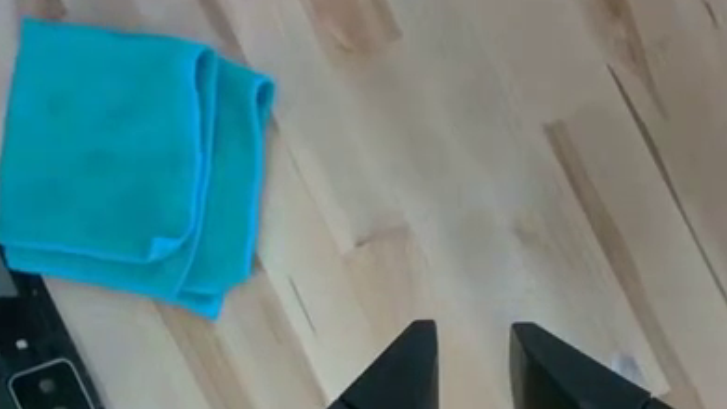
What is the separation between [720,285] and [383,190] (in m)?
0.185

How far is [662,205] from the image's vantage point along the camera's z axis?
299 millimetres

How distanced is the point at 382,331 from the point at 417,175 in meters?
0.091

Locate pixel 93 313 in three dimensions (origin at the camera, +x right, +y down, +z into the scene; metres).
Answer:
(-0.168, 0.069, 0.397)

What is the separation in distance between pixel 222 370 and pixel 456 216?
0.171m

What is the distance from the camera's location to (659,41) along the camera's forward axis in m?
0.300

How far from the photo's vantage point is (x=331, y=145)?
35.0cm

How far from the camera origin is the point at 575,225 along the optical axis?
0.312 m

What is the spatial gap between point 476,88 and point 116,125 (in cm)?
20.8

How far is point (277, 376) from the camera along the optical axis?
14.24 inches

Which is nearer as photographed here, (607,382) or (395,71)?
(607,382)

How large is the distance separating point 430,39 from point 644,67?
0.114 metres

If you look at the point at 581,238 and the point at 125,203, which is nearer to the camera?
the point at 581,238

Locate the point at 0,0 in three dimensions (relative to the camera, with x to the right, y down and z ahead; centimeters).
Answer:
(-22.4, -12.6, 41.2)

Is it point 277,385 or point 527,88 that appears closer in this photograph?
point 527,88

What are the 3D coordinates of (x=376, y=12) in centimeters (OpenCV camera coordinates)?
(0.8, -10.6, 34.3)

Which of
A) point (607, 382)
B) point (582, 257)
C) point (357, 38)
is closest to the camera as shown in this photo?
point (607, 382)

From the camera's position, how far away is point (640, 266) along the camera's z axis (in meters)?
0.302

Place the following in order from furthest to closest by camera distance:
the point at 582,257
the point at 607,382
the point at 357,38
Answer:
1. the point at 357,38
2. the point at 582,257
3. the point at 607,382

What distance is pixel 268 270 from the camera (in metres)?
0.362

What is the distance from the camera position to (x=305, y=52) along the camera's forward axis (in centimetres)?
35.4

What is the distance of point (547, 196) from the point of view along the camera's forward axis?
1.037 feet

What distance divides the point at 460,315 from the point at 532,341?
0.239m
